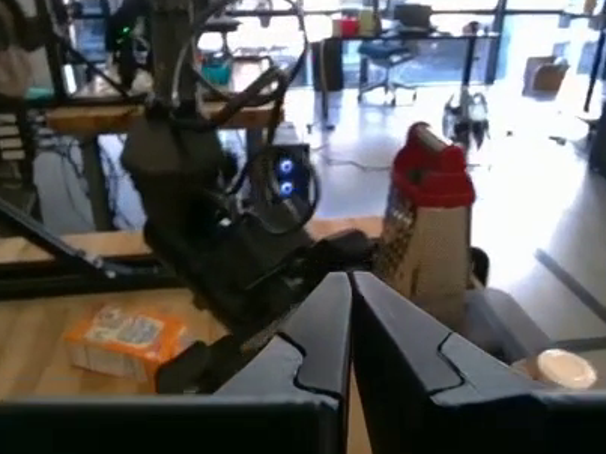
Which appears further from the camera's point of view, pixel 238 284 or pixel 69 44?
pixel 69 44

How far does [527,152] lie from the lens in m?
3.795

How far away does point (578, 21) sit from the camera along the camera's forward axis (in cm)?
435.2

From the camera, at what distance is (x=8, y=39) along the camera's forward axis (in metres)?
1.563

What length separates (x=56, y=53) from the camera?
1.587 m

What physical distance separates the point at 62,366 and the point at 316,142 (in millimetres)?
3413

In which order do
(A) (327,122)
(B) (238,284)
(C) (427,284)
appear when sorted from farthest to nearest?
(A) (327,122), (C) (427,284), (B) (238,284)

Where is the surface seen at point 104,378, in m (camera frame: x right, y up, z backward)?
(-0.224, -0.171, -0.558)

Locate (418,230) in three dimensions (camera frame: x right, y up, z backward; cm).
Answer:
(13.2, -0.4, -55.2)

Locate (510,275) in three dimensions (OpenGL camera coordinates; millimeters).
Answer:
(961, -225, -2239)

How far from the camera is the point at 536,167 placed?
3511 millimetres

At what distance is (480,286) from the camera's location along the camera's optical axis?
64.9 cm

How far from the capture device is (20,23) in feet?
5.002

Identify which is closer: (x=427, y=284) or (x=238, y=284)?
(x=238, y=284)

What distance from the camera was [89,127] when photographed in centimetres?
154.3

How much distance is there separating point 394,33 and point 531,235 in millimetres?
2440

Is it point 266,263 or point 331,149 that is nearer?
point 266,263

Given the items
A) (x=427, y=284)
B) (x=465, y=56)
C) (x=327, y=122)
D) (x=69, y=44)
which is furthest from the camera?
(x=465, y=56)

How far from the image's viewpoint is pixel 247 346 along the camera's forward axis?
1.034ft

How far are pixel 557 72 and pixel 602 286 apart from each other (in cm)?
332.7

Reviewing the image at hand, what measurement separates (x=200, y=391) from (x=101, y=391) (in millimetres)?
318

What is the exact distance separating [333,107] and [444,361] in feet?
16.143

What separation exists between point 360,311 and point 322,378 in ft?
0.095
